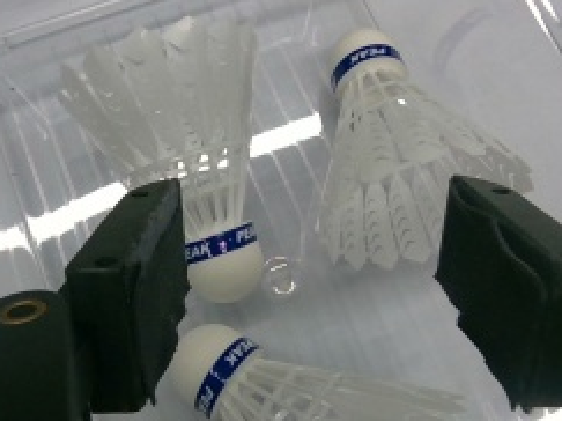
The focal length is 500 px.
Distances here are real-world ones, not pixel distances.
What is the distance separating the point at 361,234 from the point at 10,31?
157 millimetres

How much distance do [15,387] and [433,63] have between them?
194mm

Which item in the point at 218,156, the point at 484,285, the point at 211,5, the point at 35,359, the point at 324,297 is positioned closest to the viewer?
the point at 35,359

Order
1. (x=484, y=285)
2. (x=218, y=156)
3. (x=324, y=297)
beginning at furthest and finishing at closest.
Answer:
(x=324, y=297) > (x=218, y=156) > (x=484, y=285)

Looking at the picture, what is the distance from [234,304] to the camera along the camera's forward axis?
0.566 feet

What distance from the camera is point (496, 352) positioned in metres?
0.087

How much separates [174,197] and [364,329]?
0.096 m

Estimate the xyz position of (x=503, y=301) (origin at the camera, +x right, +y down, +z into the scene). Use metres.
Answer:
(0.038, 0.016, 0.085)

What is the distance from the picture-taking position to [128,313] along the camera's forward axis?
0.076 meters

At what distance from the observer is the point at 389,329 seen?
0.174 m

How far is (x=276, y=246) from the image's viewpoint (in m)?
0.179

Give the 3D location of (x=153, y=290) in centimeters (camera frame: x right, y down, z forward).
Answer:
(-2.2, 1.4, 8.6)

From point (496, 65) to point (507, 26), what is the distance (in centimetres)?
2.0

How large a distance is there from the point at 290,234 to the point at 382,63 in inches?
2.59

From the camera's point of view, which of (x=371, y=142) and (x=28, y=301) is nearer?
(x=28, y=301)

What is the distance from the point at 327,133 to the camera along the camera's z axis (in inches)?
7.63

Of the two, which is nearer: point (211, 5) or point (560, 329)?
point (560, 329)

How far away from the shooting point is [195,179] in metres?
0.148

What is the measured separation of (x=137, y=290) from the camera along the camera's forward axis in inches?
3.05

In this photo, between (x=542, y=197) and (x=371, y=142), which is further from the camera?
(x=542, y=197)

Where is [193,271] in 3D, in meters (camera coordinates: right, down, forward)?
(-0.026, 0.018, 0.147)

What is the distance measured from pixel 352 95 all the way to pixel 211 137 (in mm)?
49

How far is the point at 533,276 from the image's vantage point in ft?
0.254
